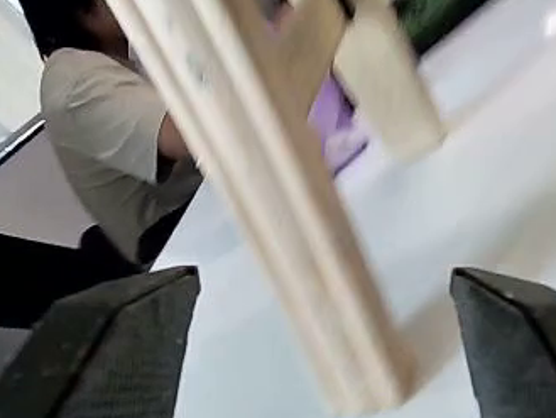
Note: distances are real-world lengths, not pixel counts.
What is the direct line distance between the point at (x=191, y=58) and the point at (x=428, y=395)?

~142 mm

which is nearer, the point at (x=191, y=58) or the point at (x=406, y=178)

the point at (x=191, y=58)

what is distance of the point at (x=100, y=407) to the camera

~64 mm

